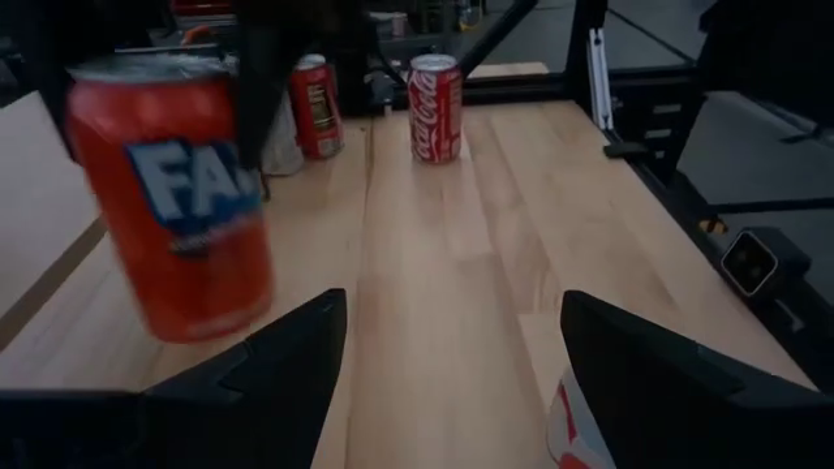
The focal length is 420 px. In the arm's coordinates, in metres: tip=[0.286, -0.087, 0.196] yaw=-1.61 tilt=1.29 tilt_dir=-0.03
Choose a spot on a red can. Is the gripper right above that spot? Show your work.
Red can: at (435, 103)
Where the gripper would land: below the image
Error right in the image ~ 0.006 m
Error up in the image ~ 0.417 m
Image right, in the arm's axes = (cos(yaw), sin(yaw)) = (cos(-1.61), sin(-1.61)) = (-0.039, -0.999)
Image up, in the arm's axes = (-sin(yaw), cos(yaw)) = (0.999, -0.039)
Move = error right * image right + error up * image up = 0.006 * (-0.039, -0.999) + 0.417 * (0.999, -0.039) = (0.416, -0.022) m
New position = tip + move = (0.286, -0.087) + (0.416, -0.022) = (0.702, -0.109) m
Length of the move = sqrt(0.416**2 + (-0.022)**2) = 0.417 m
Lined up (within 0.02 m)? 0.417 >= 0.02, so no
